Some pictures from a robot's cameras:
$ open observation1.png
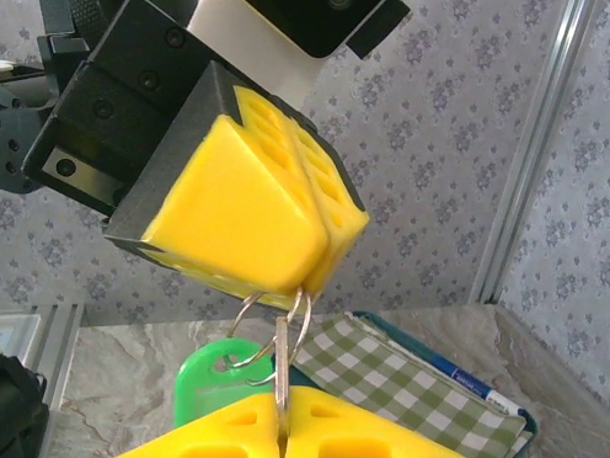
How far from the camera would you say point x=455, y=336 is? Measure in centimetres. Roughly 79.2cm from the viewpoint.
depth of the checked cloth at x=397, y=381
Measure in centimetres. I'd say 66.9cm.
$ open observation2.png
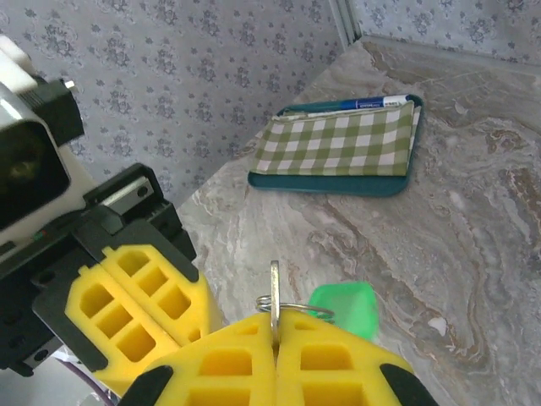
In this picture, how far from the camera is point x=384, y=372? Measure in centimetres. Somewhere near 6.0cm.
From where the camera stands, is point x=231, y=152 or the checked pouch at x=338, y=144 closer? Going with the checked pouch at x=338, y=144.
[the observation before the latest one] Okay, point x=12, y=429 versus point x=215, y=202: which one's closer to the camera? Point x=215, y=202, by the look of it.
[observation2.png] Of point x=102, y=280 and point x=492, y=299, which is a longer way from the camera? I think point x=492, y=299.
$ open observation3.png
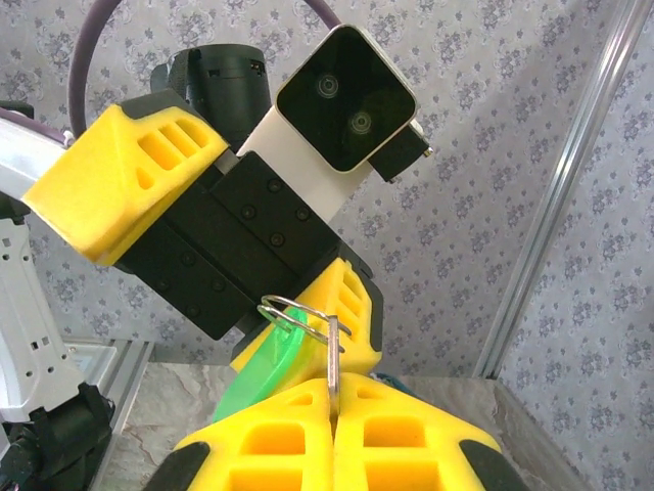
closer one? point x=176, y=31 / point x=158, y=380 Point x=176, y=31, it seems.
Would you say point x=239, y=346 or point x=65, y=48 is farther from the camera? I think point x=65, y=48.
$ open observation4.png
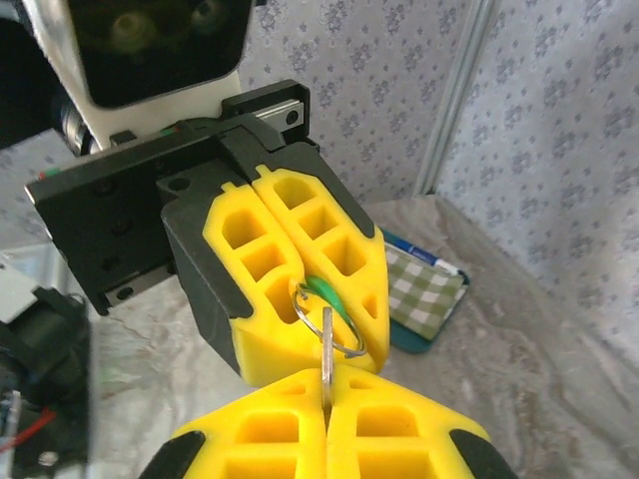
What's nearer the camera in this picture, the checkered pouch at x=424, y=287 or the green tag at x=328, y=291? It's the green tag.
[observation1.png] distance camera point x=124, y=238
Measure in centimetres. It's 11.5cm away.
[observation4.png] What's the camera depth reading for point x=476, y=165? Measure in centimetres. Depth: 83.0cm.
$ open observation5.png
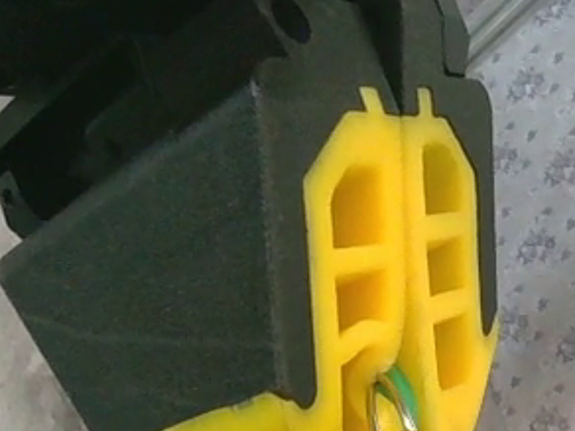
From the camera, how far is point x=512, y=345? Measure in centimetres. I'd estimate 78.9cm.
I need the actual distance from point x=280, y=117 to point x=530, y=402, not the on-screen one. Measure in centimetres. approx 74.6cm
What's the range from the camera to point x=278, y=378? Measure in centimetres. Close to 8.1cm.
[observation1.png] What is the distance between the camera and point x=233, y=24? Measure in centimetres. Around 15.8cm.
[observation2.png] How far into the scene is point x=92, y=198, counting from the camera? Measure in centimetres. About 15.8cm.
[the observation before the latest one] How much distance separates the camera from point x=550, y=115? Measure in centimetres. The camera is 66.4cm from point x=550, y=115.
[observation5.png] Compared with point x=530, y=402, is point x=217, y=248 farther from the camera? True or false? False
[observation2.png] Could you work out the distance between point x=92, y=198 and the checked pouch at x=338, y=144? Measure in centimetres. 51.3cm or so.
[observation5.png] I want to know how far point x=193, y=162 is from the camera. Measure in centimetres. Its depth is about 8.6cm.
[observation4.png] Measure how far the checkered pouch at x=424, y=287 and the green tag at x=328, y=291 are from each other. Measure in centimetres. Approximately 58.6cm.
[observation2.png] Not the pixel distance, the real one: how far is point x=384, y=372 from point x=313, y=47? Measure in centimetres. Close to 85.2cm.
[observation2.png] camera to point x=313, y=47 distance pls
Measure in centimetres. Estimated at 80.2cm.
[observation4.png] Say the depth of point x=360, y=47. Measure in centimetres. I'd estimate 69.1cm.
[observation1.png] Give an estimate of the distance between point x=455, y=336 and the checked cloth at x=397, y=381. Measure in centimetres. Just about 17.3cm.
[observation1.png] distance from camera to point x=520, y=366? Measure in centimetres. About 74.6cm from the camera.
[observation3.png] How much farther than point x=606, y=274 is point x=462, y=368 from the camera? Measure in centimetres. By about 24.8cm.
